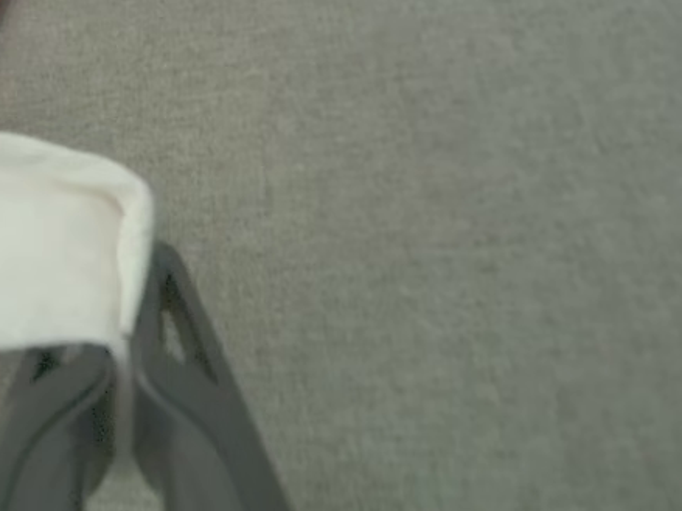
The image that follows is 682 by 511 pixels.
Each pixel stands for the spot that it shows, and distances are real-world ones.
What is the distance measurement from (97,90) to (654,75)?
0.14 metres

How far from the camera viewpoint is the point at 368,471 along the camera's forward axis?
0.514ft

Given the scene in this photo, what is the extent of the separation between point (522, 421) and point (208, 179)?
0.09 metres

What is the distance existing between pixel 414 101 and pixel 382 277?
5.3 cm

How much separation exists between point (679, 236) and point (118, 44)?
0.16 m

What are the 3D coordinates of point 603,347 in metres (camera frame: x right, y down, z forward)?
(0.049, 0.018, 0.170)

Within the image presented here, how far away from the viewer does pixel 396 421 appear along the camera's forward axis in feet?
0.53

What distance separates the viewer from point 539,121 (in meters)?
0.20

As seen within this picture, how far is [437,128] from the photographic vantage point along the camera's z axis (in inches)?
7.91

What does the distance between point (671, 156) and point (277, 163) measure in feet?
0.28

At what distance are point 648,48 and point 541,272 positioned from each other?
72 mm

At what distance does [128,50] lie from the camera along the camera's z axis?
227 millimetres

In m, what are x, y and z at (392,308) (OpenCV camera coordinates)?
(0.010, 0.011, 0.174)

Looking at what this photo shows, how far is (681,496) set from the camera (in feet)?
0.51

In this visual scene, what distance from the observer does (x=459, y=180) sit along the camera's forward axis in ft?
0.63

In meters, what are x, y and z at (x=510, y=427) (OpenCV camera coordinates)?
(0.031, 0.033, 0.161)

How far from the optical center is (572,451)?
6.26 inches

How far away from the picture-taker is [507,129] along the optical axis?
7.85 inches
